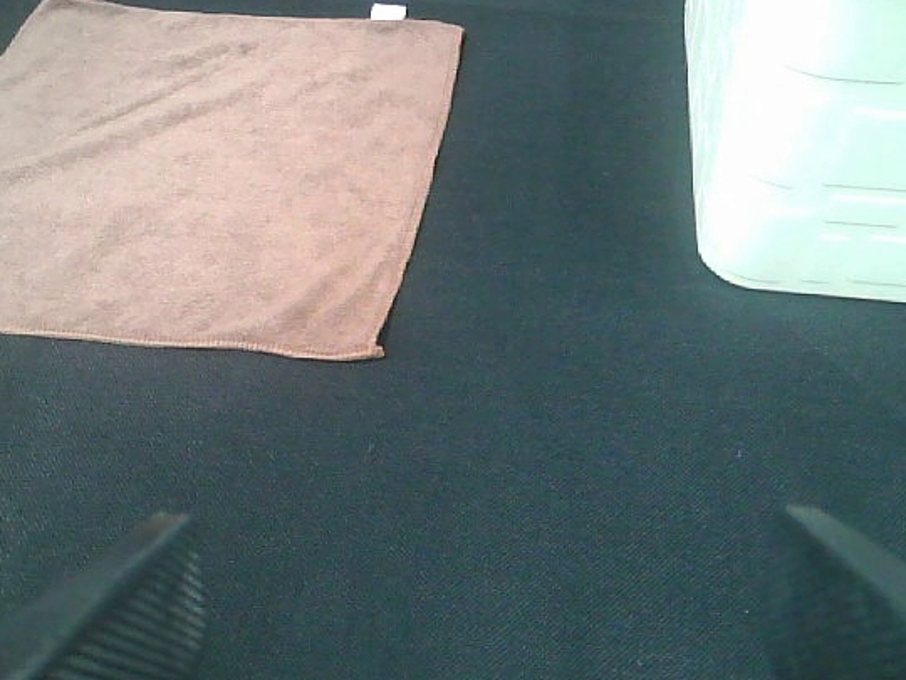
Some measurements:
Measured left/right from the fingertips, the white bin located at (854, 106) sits 0.165 metres right.
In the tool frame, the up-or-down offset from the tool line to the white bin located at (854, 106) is 0.042 metres up.
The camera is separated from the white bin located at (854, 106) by 0.360 metres.
